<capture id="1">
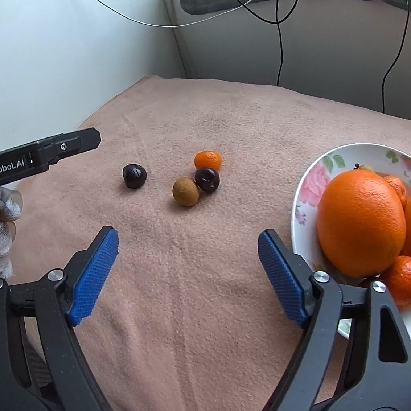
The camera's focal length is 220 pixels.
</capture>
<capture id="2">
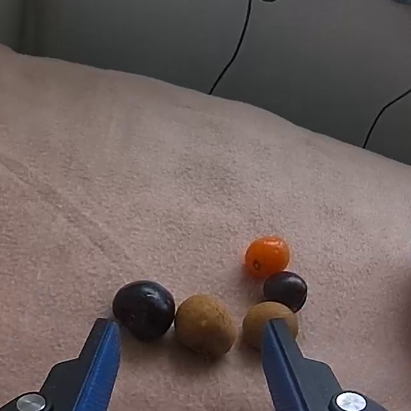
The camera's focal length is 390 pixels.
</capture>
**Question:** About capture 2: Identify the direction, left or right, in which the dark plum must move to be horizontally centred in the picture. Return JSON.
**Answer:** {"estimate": "right"}

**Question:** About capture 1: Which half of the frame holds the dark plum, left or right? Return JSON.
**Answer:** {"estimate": "left"}

